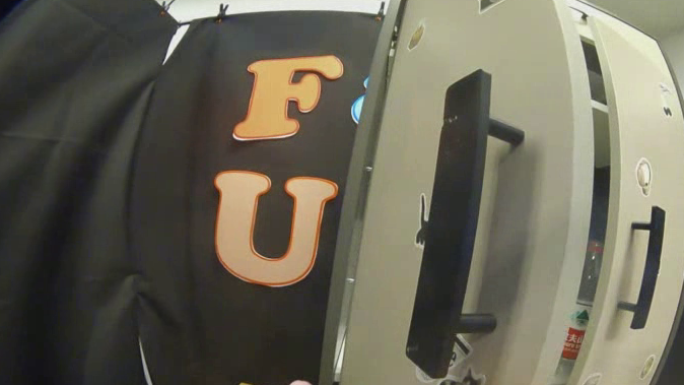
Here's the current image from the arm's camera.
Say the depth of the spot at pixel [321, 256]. 29.6 inches
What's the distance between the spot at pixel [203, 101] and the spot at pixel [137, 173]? 11.6 inches
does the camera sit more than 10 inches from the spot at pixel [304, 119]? yep
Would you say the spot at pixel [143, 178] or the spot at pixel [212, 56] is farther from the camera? the spot at pixel [212, 56]
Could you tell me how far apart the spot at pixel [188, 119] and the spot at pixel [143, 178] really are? 8.8 inches
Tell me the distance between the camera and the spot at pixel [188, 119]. 33.6 inches
